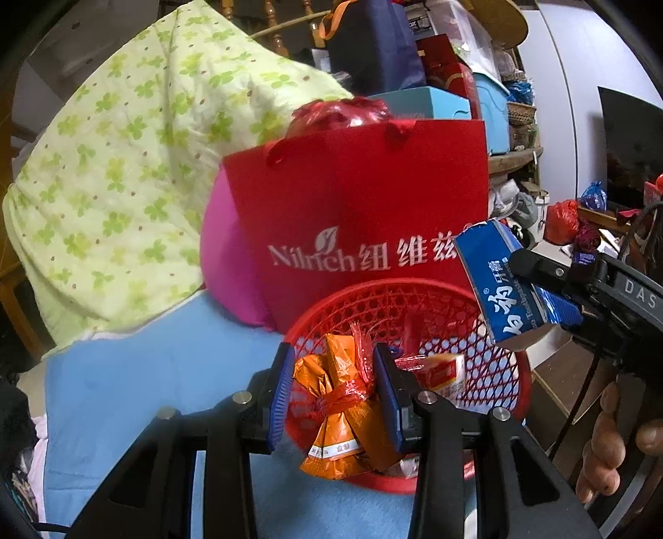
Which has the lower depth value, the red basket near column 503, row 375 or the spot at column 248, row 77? the red basket near column 503, row 375
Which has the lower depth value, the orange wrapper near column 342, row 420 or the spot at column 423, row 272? the orange wrapper near column 342, row 420
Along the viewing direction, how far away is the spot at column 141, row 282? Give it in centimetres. 72.0 centimetres
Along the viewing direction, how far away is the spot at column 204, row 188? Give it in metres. 0.724 metres
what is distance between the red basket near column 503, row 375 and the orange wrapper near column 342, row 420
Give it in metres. 0.197 metres
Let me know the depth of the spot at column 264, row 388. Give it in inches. 3.5 inches
